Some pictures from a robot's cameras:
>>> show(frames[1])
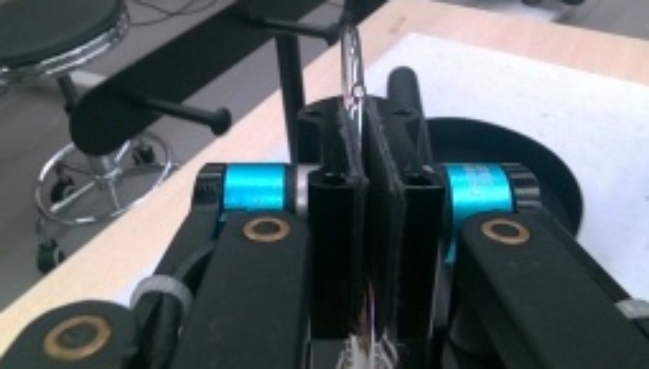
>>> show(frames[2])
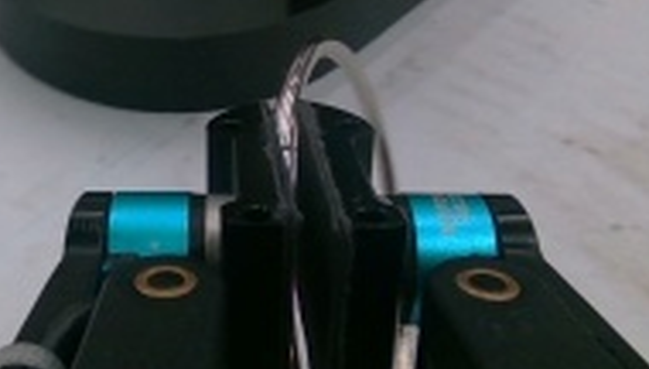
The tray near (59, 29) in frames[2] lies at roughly 20.3 cm from the camera.
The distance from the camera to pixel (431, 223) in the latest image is 8.8 cm.
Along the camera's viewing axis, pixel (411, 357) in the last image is 8.8 cm out.
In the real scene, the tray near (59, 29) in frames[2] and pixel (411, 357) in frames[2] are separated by 15.7 cm, point to point.
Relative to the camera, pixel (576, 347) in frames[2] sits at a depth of 6.9 cm.
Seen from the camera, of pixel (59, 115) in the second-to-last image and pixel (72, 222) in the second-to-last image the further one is pixel (59, 115) in the second-to-last image.
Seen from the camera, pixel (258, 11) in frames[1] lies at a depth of 22.3 cm.
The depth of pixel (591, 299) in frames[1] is 6.3 cm.
